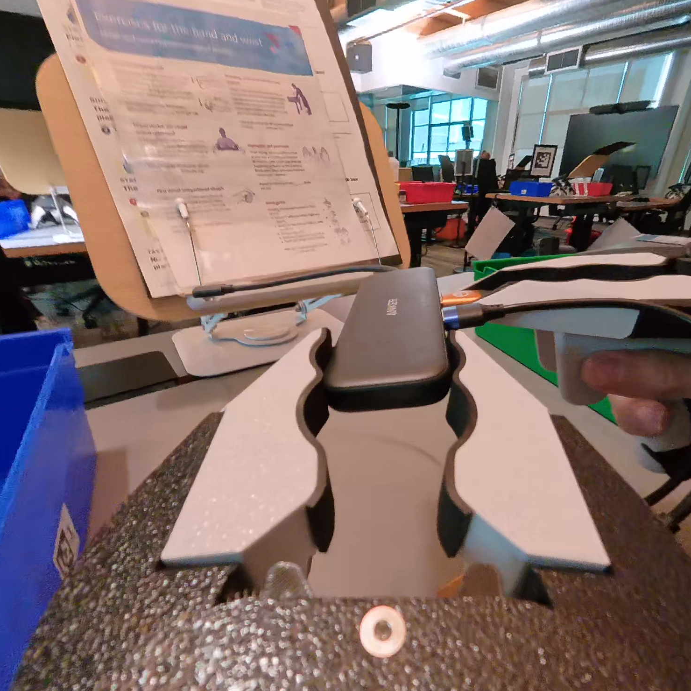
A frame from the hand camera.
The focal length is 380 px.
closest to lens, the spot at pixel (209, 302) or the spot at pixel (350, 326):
spot at pixel (350, 326)
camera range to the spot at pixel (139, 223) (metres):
0.365
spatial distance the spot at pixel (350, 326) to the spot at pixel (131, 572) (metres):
0.103
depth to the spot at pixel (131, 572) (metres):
0.062
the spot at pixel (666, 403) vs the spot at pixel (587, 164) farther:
spot at pixel (587, 164)
